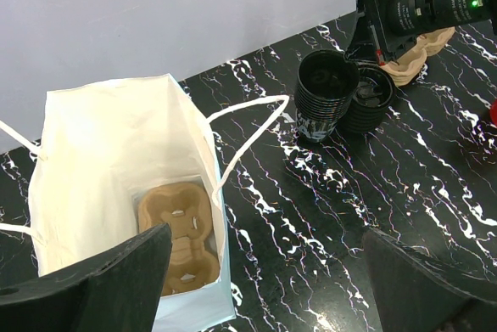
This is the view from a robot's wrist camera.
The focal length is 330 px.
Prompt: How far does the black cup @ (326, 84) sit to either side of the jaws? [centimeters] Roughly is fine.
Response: 9 centimeters to the right

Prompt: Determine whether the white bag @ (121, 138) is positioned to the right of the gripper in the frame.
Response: no

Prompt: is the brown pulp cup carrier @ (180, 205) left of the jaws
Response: yes

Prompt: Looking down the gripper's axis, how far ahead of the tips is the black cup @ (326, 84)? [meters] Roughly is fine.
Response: 0.41 meters

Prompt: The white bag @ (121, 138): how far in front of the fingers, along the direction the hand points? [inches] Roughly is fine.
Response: 8 inches

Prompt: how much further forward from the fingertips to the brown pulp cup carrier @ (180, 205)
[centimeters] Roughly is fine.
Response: 24 centimeters

